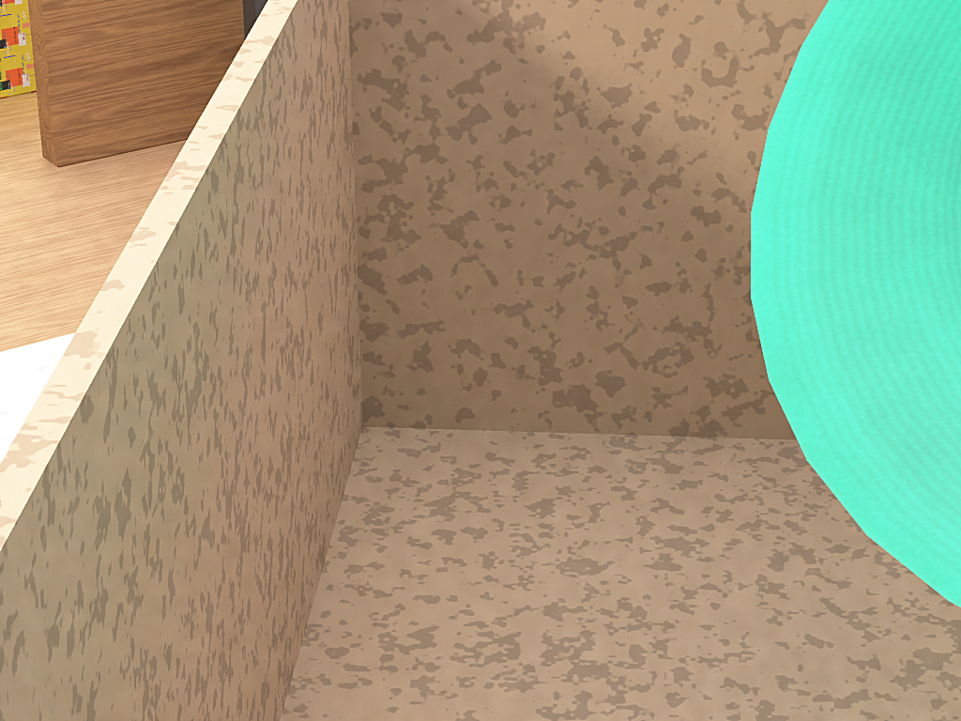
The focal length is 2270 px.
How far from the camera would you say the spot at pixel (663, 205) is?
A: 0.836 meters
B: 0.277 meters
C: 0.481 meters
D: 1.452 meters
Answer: C
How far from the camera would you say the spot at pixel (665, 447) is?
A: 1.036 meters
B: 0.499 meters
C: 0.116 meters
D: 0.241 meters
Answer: B
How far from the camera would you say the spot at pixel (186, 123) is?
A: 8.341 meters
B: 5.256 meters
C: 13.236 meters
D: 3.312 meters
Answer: D
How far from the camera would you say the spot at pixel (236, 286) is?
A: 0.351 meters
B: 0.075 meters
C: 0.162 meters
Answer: A
